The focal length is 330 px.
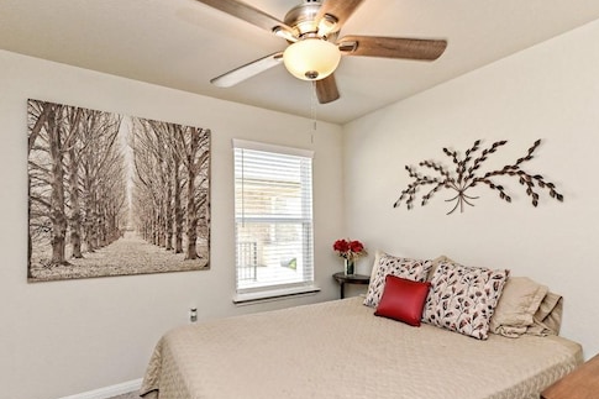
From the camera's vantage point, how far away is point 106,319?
2534 mm

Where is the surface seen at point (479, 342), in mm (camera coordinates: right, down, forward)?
(1035, 829, 1872)

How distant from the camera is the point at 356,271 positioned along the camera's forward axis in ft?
12.2

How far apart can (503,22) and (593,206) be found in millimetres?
1238

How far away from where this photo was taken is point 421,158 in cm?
307

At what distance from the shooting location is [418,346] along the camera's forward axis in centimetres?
180

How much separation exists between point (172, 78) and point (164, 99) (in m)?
0.24

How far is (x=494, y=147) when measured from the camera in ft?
8.30

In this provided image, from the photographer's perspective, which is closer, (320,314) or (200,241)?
(320,314)

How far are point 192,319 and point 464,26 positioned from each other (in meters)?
2.99

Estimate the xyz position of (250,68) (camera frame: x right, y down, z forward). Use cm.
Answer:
(-27, -70, 186)

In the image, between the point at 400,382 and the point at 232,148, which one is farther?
the point at 232,148

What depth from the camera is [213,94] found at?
10.2ft

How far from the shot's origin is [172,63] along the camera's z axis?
2.52 metres

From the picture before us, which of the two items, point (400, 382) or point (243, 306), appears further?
point (243, 306)

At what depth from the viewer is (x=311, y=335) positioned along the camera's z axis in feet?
6.51

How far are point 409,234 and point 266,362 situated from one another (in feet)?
6.60

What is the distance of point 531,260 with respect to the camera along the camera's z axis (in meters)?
2.29

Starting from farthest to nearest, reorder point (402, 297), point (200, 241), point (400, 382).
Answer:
1. point (200, 241)
2. point (402, 297)
3. point (400, 382)

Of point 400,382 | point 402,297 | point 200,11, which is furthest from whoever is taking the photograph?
point 402,297

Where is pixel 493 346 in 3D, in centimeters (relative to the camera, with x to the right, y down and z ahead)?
(107, 82, 181)

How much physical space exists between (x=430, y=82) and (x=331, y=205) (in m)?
1.61

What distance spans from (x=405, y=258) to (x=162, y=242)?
2.13 m
